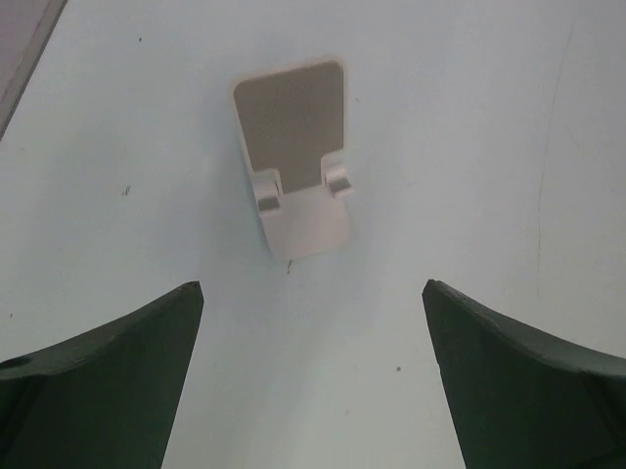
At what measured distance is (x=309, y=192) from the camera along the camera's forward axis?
0.305 metres

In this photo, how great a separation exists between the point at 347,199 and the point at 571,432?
0.837 feet

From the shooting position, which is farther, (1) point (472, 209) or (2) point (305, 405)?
(1) point (472, 209)

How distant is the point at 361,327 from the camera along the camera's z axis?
11.72 inches

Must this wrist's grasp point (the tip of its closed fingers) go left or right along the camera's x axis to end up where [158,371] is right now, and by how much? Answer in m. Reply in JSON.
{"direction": "left", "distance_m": 0.044}

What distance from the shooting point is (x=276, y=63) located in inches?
12.67

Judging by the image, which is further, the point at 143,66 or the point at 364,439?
the point at 143,66

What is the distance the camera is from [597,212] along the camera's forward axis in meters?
0.328

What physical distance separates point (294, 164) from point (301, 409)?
181 mm

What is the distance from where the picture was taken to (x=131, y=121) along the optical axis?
305mm

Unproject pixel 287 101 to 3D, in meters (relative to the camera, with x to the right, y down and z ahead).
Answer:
(-0.016, -0.074, 0.206)

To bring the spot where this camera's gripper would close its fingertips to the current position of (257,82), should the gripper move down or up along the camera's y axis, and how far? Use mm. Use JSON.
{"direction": "up", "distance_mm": 97}

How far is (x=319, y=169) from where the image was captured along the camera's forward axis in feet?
0.836

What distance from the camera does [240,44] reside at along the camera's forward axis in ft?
1.055

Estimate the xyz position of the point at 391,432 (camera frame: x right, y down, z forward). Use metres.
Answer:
(0.057, 0.148, 0.289)

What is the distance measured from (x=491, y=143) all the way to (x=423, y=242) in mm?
109

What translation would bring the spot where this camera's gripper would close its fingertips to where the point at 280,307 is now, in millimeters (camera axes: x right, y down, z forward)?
(-26, 36, 145)

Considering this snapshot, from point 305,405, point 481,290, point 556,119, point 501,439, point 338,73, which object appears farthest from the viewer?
point 556,119

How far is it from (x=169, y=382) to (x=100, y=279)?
0.672ft

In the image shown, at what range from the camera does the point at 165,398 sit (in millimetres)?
115

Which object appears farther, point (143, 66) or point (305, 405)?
point (143, 66)

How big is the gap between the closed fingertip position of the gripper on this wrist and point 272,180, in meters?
0.118

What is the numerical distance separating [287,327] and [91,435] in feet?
0.715

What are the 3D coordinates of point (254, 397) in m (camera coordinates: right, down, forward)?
(-0.046, 0.119, 0.284)

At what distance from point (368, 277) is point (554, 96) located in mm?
237

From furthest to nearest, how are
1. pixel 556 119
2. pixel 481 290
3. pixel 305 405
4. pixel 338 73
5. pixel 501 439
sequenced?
pixel 556 119, pixel 481 290, pixel 305 405, pixel 338 73, pixel 501 439

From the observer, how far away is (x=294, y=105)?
0.209 m
